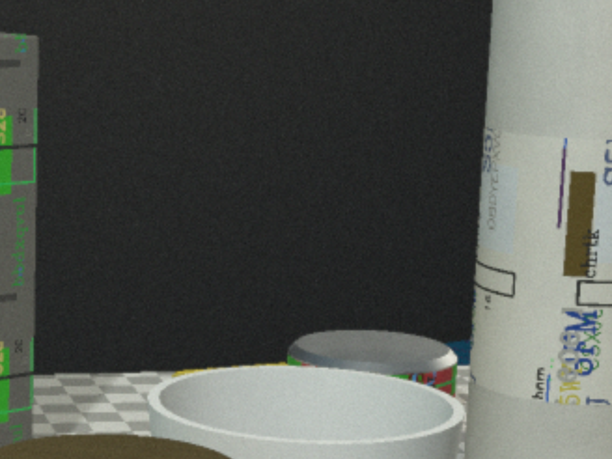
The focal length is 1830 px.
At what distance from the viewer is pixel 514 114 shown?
0.806 metres

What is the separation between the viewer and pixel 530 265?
31.74 inches

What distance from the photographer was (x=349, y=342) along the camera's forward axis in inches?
36.95

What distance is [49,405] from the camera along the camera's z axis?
0.921m
